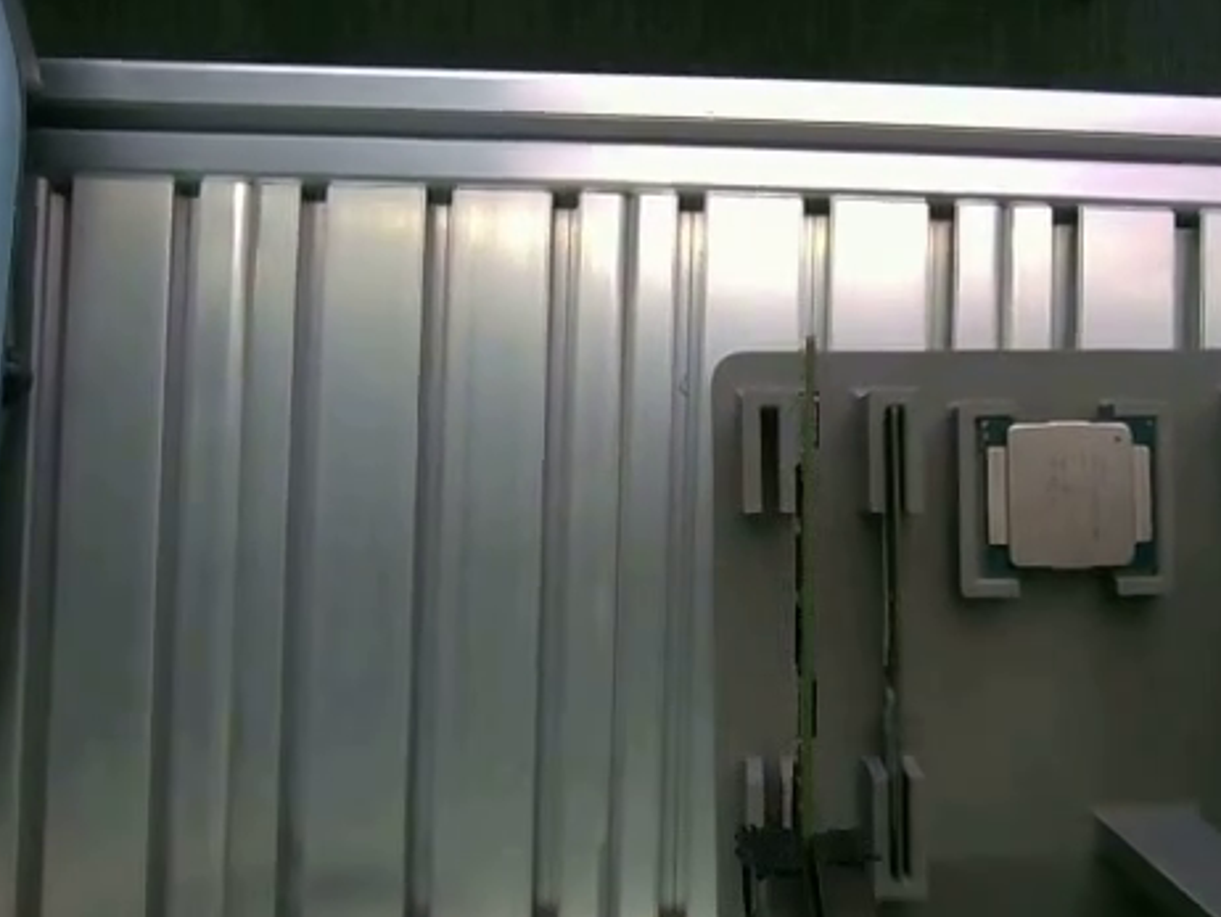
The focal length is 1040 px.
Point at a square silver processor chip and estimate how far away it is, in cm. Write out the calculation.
Location: (1076, 471)
Endpoints: (1076, 421), (1076, 569)
Apparent size = 569 - 421 = 148 px
True size: about 4.4 cm
Depth = focal length * true size / apparent size = 1040 * 4.4 / 148 = 30.9 cm
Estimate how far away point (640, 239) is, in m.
0.329
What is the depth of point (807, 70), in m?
1.183
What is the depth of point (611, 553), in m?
0.325
